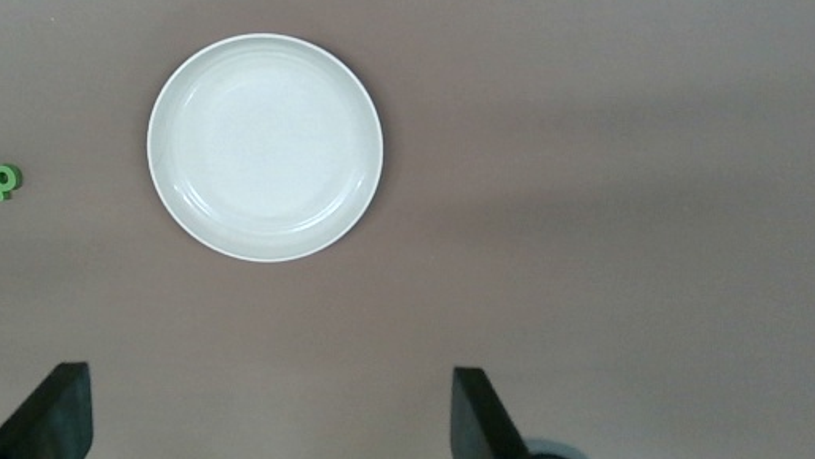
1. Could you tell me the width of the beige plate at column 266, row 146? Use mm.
Something like 199 mm.
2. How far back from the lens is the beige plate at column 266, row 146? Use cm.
Its depth is about 53.3 cm.
